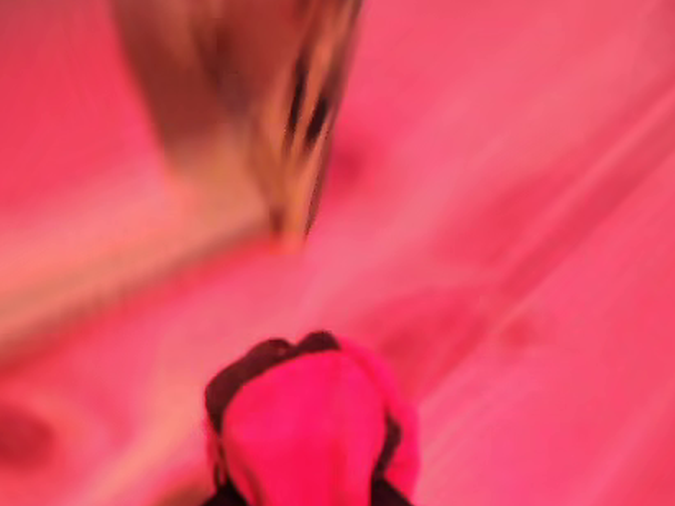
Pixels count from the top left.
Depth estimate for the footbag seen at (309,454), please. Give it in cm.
9.9
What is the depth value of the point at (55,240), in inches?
8.5
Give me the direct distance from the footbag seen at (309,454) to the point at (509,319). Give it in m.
0.157
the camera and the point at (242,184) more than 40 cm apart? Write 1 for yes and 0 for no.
0
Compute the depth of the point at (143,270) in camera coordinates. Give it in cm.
22.2
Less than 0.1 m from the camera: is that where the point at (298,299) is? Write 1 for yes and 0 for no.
0
